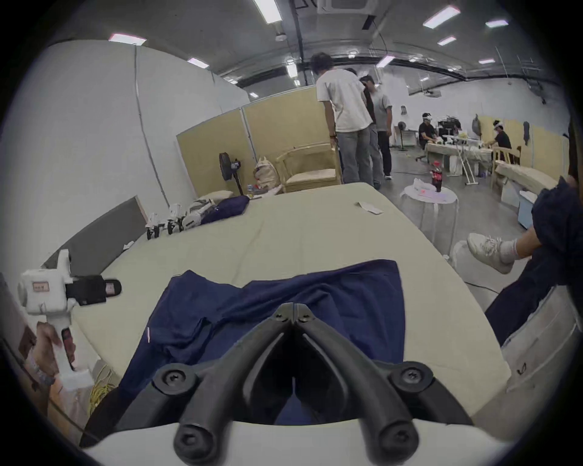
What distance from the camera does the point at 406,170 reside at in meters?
2.81

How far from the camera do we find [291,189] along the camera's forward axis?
159.9cm

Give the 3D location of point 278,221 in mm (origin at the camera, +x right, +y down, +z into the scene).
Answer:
(-56, -50, 742)

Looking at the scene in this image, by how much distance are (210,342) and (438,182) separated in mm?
1124

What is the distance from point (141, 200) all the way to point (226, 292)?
177.5 centimetres

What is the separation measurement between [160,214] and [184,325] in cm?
184.8

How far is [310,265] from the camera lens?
0.45 meters

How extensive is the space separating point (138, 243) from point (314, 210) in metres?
1.43

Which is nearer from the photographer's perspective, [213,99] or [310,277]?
[310,277]

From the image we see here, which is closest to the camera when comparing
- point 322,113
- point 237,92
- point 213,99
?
point 322,113

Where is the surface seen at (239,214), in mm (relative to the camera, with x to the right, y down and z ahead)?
(-299, -110, 958)

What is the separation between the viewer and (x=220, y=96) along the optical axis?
9.800 ft

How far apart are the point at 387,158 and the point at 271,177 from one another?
6.469 ft

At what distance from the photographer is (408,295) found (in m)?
0.29

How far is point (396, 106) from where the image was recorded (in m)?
4.88

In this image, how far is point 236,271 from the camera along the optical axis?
0.49 metres

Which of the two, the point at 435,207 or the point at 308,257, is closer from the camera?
the point at 308,257

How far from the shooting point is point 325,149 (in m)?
1.72

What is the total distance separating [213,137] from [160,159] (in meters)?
0.73

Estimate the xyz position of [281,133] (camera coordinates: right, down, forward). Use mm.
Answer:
(-113, -1150, 1791)

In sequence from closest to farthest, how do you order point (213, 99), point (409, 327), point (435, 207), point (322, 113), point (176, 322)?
point (409, 327) < point (176, 322) < point (435, 207) < point (322, 113) < point (213, 99)

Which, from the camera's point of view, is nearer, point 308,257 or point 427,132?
point 308,257

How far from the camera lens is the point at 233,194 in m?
1.89
